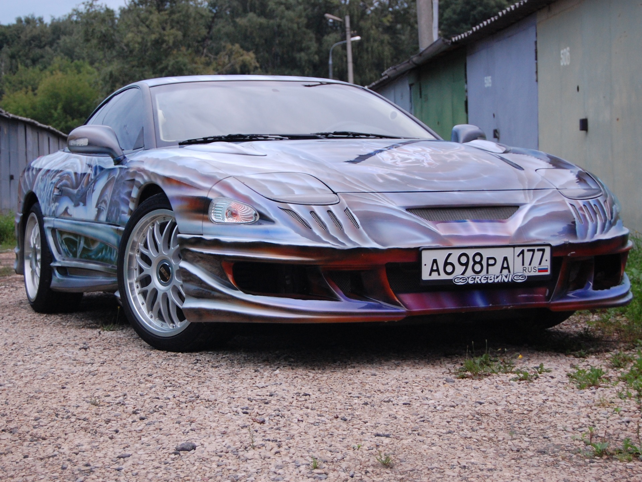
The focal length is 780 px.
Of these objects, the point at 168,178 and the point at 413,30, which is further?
the point at 413,30

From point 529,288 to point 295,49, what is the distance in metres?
55.6

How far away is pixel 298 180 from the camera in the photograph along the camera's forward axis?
3.17 meters

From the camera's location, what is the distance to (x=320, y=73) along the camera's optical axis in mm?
56688

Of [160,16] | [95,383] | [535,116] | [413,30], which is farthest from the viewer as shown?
[413,30]

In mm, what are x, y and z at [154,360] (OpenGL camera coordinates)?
(-704, -507, -3320)

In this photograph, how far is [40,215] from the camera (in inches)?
199

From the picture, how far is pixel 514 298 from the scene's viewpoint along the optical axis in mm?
3186

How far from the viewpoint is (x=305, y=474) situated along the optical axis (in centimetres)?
203

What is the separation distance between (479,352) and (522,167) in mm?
870

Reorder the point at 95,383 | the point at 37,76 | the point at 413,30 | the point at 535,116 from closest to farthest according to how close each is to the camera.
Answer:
1. the point at 95,383
2. the point at 535,116
3. the point at 413,30
4. the point at 37,76

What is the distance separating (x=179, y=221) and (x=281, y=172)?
0.48 meters

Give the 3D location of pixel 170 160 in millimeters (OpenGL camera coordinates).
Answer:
(-685, 365, -3576)

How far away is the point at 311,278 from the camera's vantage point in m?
3.09

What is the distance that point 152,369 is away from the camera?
3178 millimetres

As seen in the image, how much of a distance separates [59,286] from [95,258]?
0.54m

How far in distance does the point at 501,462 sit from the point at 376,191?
1347mm

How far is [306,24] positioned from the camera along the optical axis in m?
58.0

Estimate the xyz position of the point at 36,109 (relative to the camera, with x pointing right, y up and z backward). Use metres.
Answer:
(-26.27, 12.08, -72.44)

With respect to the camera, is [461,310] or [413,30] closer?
[461,310]

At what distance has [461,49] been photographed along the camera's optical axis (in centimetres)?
1385

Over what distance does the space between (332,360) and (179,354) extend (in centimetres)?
67

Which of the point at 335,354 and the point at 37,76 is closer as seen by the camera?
the point at 335,354
